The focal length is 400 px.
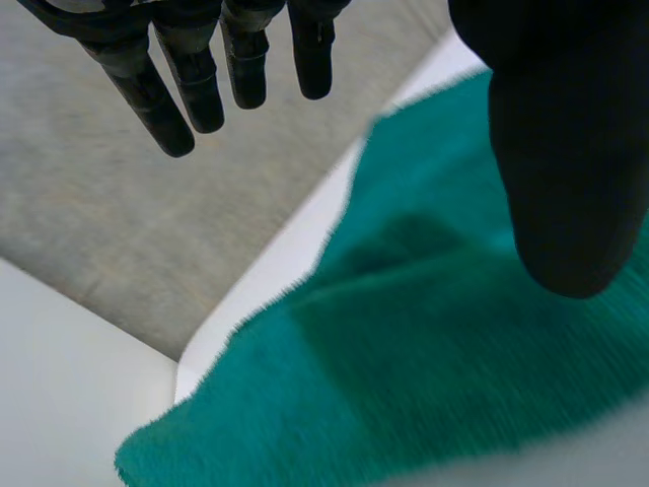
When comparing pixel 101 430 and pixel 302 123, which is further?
pixel 302 123

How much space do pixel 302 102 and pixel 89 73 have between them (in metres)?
0.242

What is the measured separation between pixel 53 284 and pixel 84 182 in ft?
0.429

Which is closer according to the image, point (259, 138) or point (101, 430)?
point (101, 430)

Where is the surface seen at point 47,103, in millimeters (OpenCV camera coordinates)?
(-303, -155, 429)

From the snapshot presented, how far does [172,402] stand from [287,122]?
14.39 inches

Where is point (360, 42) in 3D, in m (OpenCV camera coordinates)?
(0.045, -0.266, 0.513)

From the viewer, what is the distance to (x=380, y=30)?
20.35 inches

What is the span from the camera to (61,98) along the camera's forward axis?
16.98 inches

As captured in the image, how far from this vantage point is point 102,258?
485 millimetres

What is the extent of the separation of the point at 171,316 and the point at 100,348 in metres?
0.100

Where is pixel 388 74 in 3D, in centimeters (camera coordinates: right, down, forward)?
(8.5, -23.3, 53.5)

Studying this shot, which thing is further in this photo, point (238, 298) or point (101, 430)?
point (238, 298)

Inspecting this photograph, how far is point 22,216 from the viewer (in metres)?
0.449

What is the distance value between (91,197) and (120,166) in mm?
49

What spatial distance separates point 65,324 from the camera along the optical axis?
437 mm

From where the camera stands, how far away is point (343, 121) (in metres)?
0.532

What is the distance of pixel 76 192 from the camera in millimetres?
459

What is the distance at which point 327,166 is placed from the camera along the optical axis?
540mm

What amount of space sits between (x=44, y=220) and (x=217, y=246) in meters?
0.198

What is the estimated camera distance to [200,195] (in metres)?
0.501
